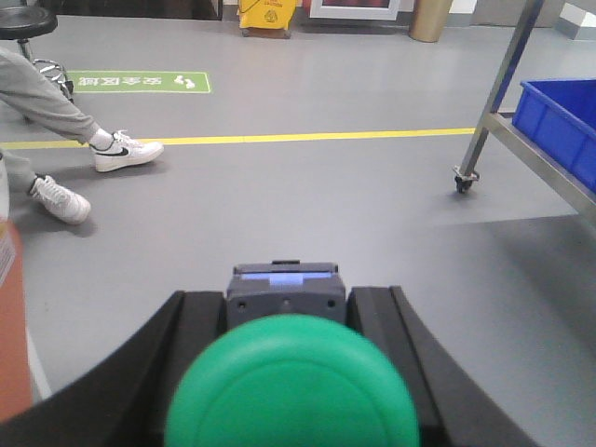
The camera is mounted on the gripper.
How far is point [233, 410] from me, looking through this camera?
(1) 3 centimetres (2) 5 centimetres (3) 12 centimetres (4) 7 centimetres
(4) 7 centimetres

nearer the camera? point [23, 175] or point [266, 326]
(1) point [23, 175] (2) point [266, 326]
(2) point [266, 326]

Report the point-to-point distance between point [579, 134] and point [466, 328].
(1) 34 centimetres (2) 67 centimetres (3) 9 centimetres (4) 17 centimetres
(2) 67 centimetres

Given 700 centimetres, is point [415, 44] nearer the camera than that?
(1) No (2) Yes
(2) Yes

